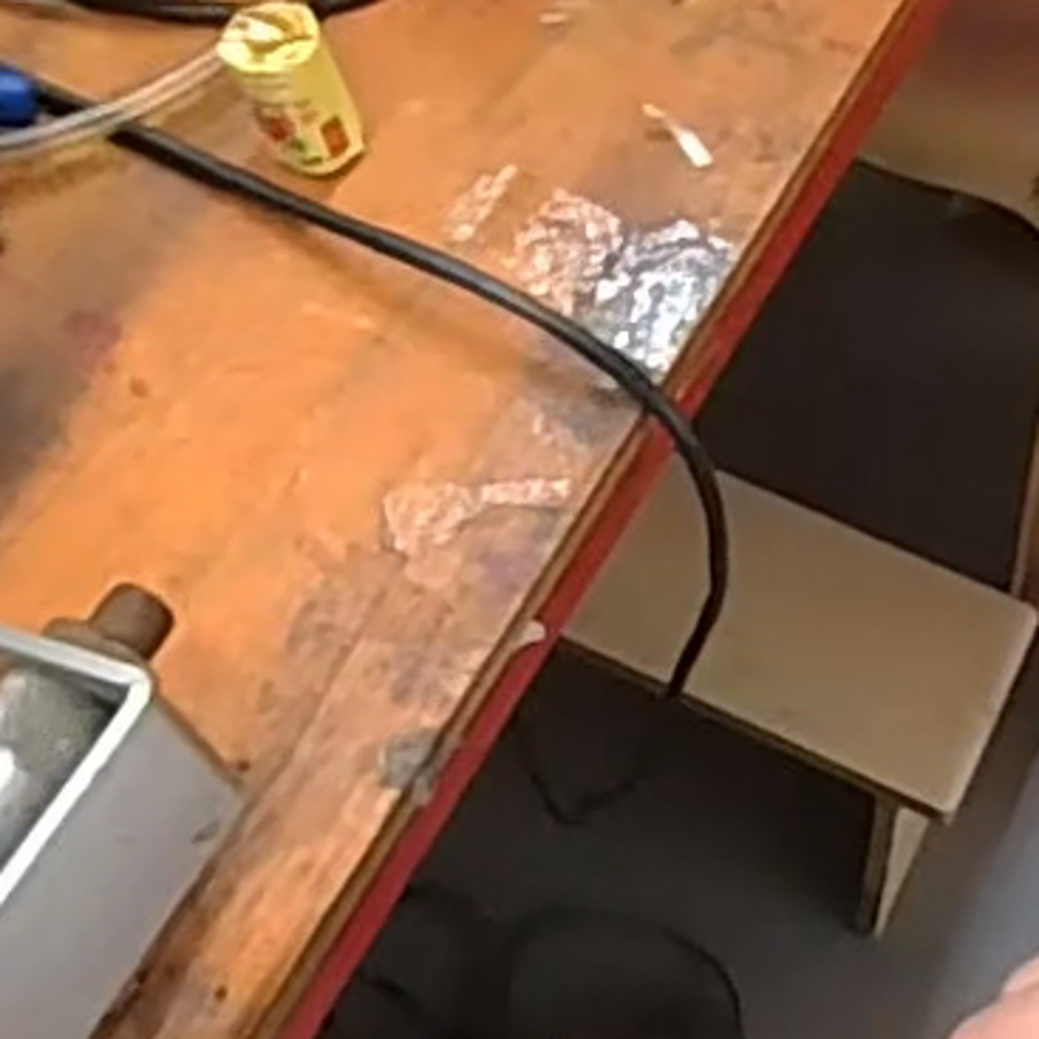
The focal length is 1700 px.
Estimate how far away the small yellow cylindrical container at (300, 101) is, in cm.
44.1
